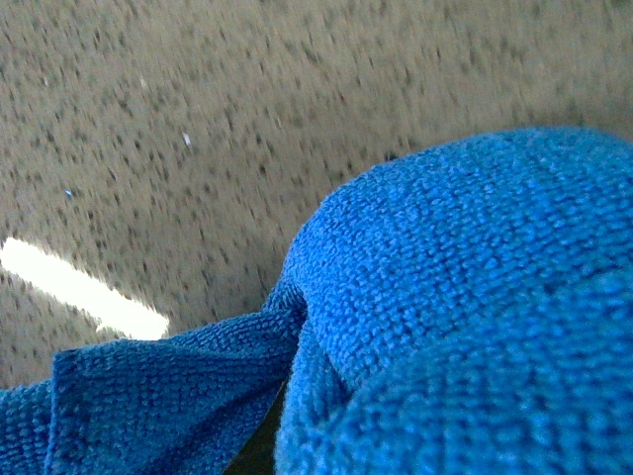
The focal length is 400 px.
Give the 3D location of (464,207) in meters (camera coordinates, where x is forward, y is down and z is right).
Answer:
(0.066, -0.006, 0.025)

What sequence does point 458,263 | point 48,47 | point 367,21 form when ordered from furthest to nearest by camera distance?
point 48,47
point 367,21
point 458,263

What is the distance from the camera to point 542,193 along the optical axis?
0.065 meters

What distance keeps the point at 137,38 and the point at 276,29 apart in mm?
45

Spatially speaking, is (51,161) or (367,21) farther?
(51,161)

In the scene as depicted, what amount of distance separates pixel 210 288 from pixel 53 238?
6.0 cm

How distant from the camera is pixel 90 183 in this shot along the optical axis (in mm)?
129

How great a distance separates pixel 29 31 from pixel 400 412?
0.527 ft

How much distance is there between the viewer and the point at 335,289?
69 millimetres

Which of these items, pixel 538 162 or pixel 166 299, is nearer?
pixel 538 162

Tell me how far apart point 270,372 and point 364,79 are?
0.081 metres

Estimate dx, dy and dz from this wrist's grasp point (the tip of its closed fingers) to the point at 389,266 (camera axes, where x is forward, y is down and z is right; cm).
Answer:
(-3.5, -1.8, 0.4)

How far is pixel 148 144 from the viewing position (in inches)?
4.86

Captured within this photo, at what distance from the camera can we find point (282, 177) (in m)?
0.116

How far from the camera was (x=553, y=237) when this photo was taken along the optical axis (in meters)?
0.063

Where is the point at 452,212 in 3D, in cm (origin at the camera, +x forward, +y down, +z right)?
(6.6, -0.5, 2.3)

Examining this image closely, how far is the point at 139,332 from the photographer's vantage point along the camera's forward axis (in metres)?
0.130

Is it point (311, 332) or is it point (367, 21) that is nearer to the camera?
point (311, 332)

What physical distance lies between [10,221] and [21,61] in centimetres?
5.4

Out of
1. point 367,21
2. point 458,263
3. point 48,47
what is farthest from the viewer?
point 48,47

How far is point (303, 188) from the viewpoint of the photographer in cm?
11.5

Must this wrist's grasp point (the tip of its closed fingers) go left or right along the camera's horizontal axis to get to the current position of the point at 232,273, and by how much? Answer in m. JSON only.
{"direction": "left", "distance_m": 0.034}

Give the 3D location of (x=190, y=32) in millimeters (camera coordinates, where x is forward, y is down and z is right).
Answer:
(118, -63, -38)

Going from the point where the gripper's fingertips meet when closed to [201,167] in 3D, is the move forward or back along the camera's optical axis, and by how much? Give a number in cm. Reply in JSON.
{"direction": "forward", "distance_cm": 2.0}

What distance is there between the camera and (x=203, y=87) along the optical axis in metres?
0.118

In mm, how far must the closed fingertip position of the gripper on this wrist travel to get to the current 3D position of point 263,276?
33

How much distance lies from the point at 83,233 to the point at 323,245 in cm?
9.7
